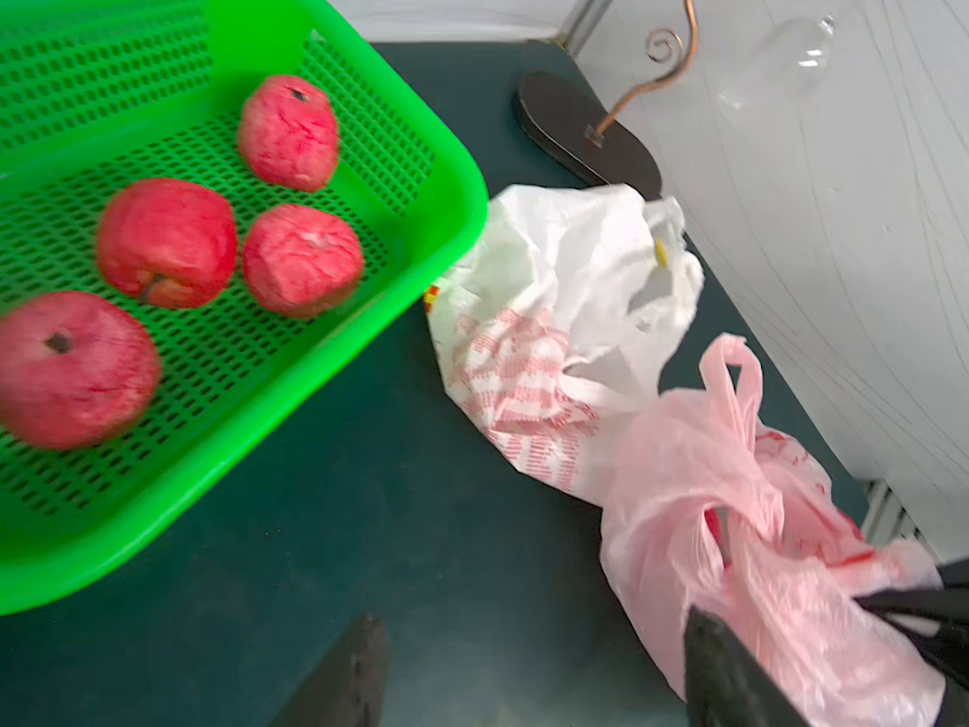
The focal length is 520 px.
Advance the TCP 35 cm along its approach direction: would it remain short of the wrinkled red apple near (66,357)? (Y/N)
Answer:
N
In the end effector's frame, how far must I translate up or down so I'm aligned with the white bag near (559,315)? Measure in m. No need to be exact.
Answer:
Down by 0.08 m
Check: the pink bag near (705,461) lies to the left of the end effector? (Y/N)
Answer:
N
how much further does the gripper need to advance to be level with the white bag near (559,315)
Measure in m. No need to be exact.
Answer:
0.34 m
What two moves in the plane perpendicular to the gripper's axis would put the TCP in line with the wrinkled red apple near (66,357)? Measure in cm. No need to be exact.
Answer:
Left by 22 cm / down by 3 cm
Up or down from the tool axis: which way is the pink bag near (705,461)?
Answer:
Down
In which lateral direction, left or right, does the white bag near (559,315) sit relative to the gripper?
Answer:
Right
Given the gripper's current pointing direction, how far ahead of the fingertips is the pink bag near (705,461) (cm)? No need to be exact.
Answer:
20 cm
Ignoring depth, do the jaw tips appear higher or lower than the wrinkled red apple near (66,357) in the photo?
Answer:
Lower
